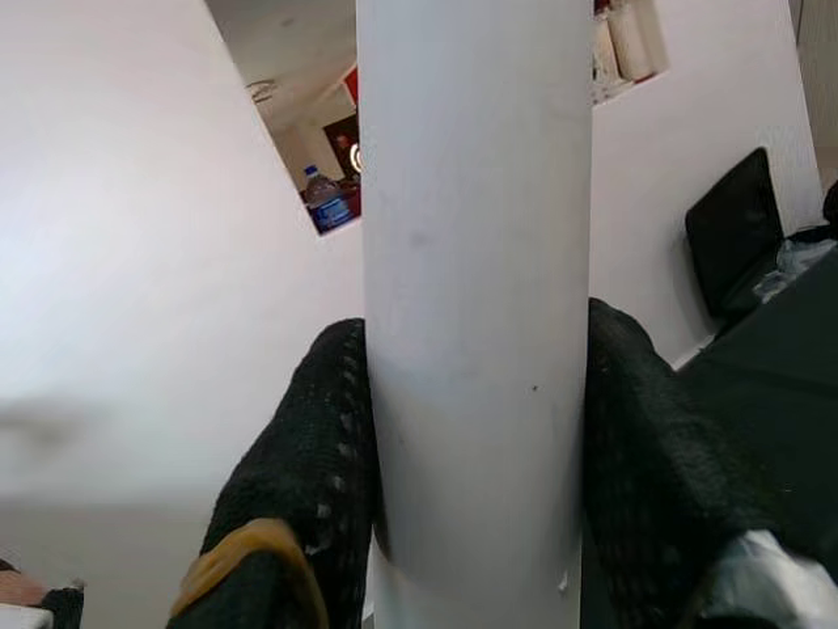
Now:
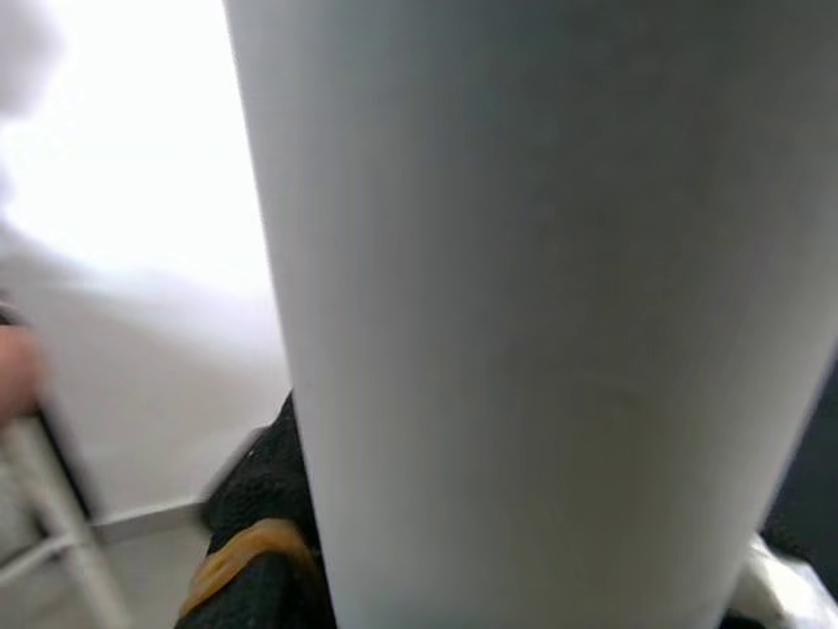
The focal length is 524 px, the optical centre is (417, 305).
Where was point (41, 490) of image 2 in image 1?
out of view
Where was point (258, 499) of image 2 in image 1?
on the gripper
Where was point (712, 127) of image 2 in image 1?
out of view
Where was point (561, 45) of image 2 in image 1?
out of view
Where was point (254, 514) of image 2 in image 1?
on the gripper
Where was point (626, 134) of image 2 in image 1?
out of view
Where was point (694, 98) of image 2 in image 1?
out of view
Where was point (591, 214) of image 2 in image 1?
out of view
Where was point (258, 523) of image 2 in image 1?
on the gripper
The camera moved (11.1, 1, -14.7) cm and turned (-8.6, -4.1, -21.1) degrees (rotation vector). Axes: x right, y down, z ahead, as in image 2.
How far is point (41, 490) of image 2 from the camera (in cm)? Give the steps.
Same point in image 1: out of view, so can't triangulate
Depth ≈ 97.5 cm
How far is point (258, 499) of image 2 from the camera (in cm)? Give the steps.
Same point in image 1: it moves with the camera, so can't triangulate
Depth ≈ 6.4 cm
